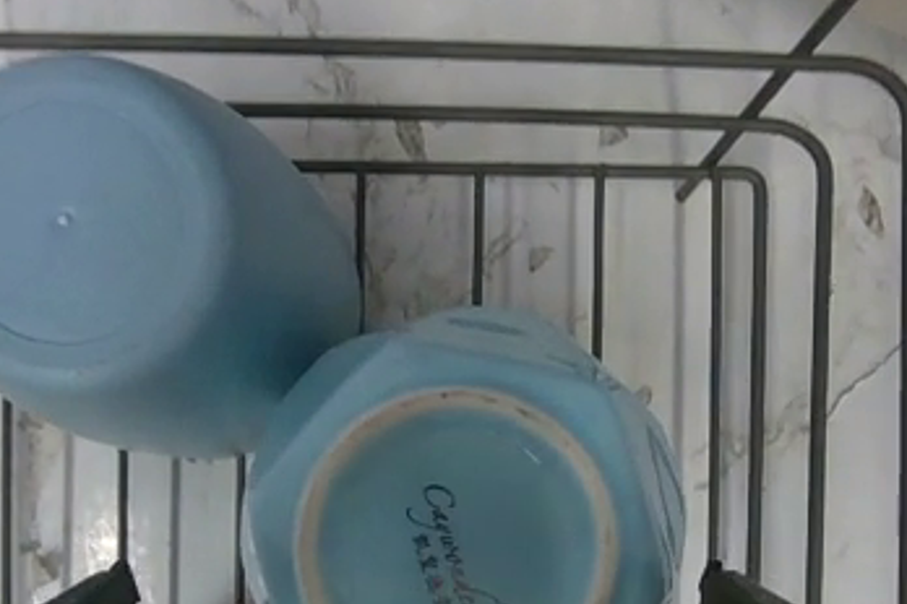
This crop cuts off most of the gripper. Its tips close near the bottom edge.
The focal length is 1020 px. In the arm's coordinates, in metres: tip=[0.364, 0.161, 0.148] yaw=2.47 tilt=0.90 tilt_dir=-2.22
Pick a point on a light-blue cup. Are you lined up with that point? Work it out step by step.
Light-blue cup: pixel (465, 516)
Where the gripper would land if lowered straight down: (415, 597)
Gap right in the image ≈ 0.008 m
Gap up in the image ≈ 0.011 m
Image right, in the arm's axes = (cos(yaw), sin(yaw)) = (cos(2.47), sin(2.47)) = (-0.783, 0.622)
Image up, in the arm's axes = (-sin(yaw), cos(yaw)) = (-0.622, -0.783)
Move = gap right · image right + gap up · image up = 0.008 · (-0.783, 0.622) + 0.011 · (-0.622, -0.783) = (-0.013, -0.004) m
New position = tip + move = (0.364, 0.161) + (-0.013, -0.004) = (0.351, 0.157) m
Length of the move = √((-0.013)² + (-0.004)²) = 0.014 m
Lined up (within 0.02 m)? 0.014 < 0.02, so yes
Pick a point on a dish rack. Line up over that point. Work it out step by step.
Dish rack: pixel (707, 178)
Where the gripper would land if lowered straight down: (415, 597)
Gap right in the image ≈ 0.076 m
Gap up in the image ≈ 0.101 m
Image right, in the arm's axes = (cos(yaw), sin(yaw)) = (cos(2.47), sin(2.47)) = (-0.783, 0.622)
Image up, in the arm's axes = (-sin(yaw), cos(yaw)) = (-0.622, -0.783)
Move = gap right · image right + gap up · image up = 0.076 · (-0.783, 0.622) + 0.101 · (-0.622, -0.783) = (-0.122, -0.032) m
New position = tip + move = (0.364, 0.161) + (-0.122, -0.032) = (0.242, 0.129) m
Length of the move = √((-0.122)² + (-0.032)²) = 0.126 m
Lined up already (within 0.02 m)? 0.126 ≥ 0.02, so no
